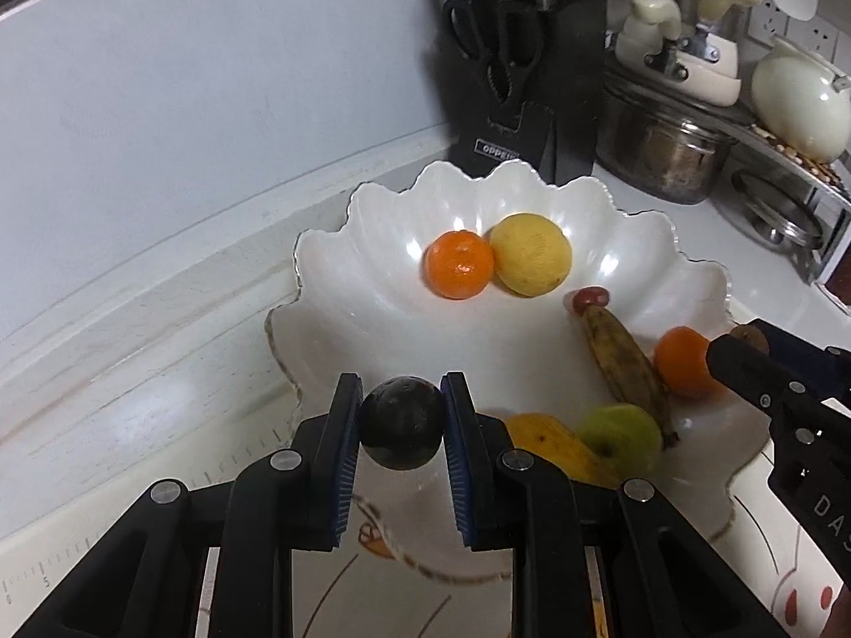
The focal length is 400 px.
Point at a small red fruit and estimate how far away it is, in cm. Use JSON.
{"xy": [591, 298], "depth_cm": 25.6}
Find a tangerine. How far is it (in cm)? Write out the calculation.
Location: (459, 265)
Opposite edges: (421, 265), (494, 265)
Apparent size = 494 − 421 = 73 px
Physical size ≈ 4.9 cm
Distance from the camera = focal length × physical size / apparent size = 400 × 4.9 / 73 = 26.8 cm
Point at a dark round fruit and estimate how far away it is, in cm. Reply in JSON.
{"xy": [402, 422], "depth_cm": 10.6}
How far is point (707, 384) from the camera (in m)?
0.178
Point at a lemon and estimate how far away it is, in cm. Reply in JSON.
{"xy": [532, 252], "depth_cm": 25.1}
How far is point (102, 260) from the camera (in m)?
0.215
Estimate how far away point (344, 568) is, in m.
0.162
